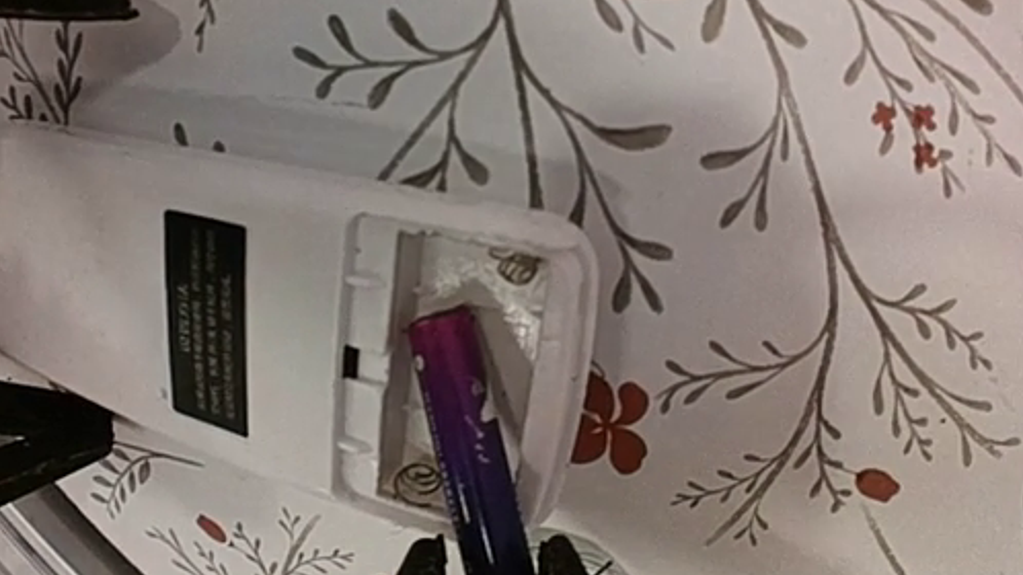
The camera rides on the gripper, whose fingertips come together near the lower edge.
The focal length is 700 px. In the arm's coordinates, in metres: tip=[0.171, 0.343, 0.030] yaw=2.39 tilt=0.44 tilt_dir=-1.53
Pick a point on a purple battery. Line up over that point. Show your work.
Purple battery: pixel (446, 352)
Going straight down, the gripper lands at: (514, 518)
Offset right in the picture ≈ -0.007 m
Offset up in the picture ≈ 0.031 m
Picture right, in the arm's axes = (cos(yaw), sin(yaw)) = (cos(2.39), sin(2.39)) = (-0.731, 0.683)
Picture up, in the arm's axes = (-sin(yaw), cos(yaw)) = (-0.683, -0.731)
Move = offset right * picture right + offset up * picture up = -0.007 * (-0.731, 0.683) + 0.031 * (-0.683, -0.731) = (-0.016, -0.027) m
Goal = tip + move = (0.171, 0.343) + (-0.016, -0.027) = (0.155, 0.316) m
Distance to move = sqrt((-0.016)^2 + (-0.027)^2) = 0.031 m
Lined up already (within 0.02 m)? 0.031 >= 0.02, so no
